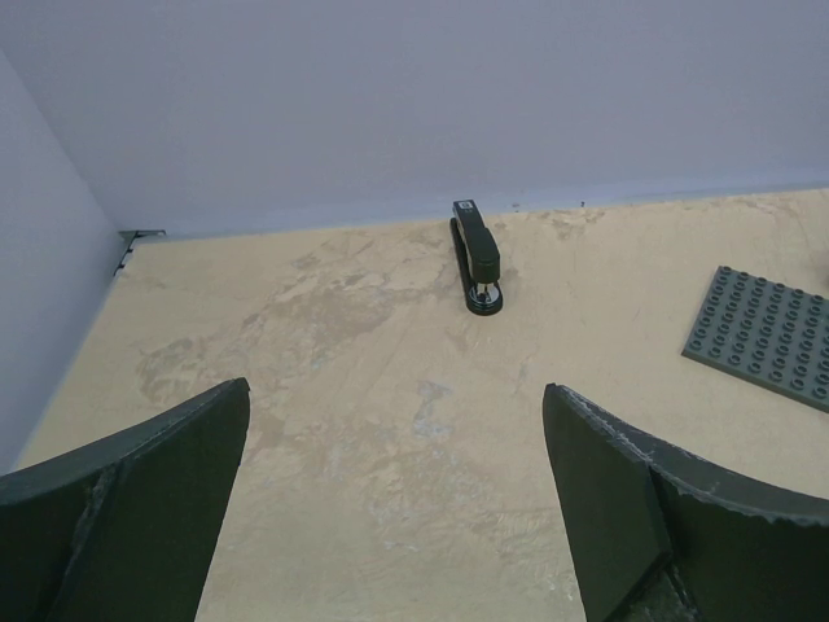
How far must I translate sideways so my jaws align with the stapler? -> 0.060 m right.
